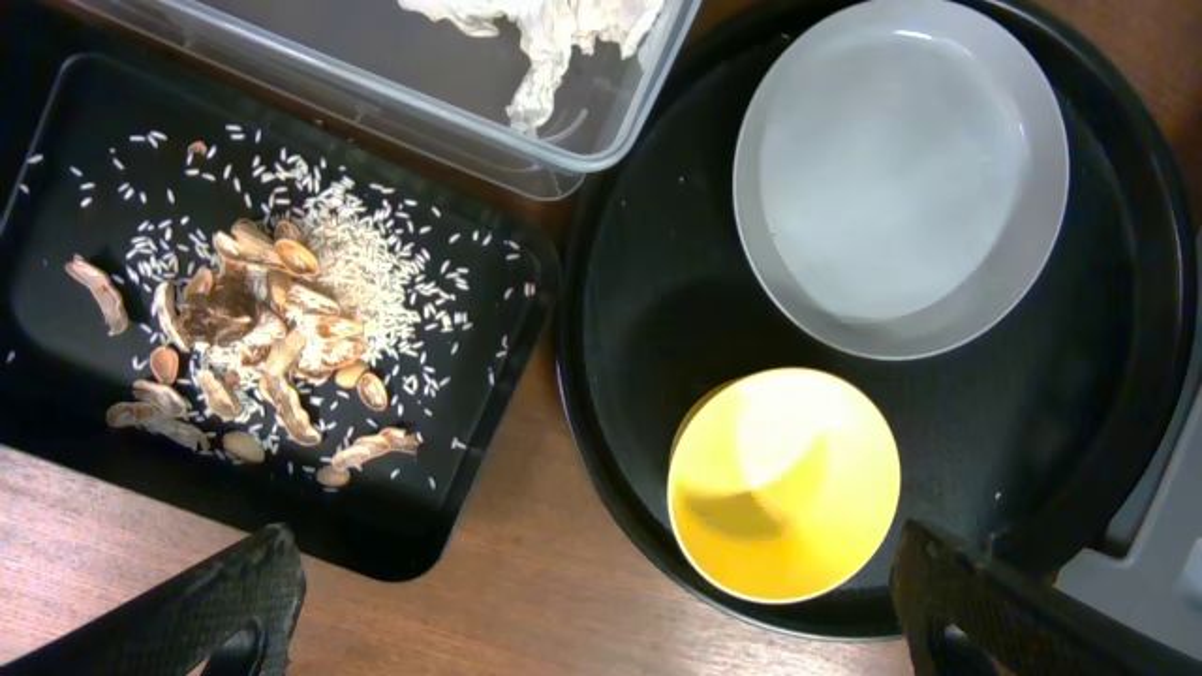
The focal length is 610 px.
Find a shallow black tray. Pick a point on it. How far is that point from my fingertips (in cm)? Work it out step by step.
Where the fingertips would meet: at (597, 555), depth ~ 9.5 cm
Shallow black tray: at (372, 526), depth ~ 32.4 cm
Ahead = object depth - fingertip depth = 32.4 - 9.5 = 22.9 cm
Right of the fingertips ~ -12.2 cm
Down from the fingertips ~ 6.6 cm
Distance = sqrt(ahead**2 + right**2 + down**2) = sqrt(22.9**2 + (-12.2)**2 + 6.6**2) = 26.8 cm
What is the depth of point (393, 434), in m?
0.320
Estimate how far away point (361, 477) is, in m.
0.322
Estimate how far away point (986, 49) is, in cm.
32.6
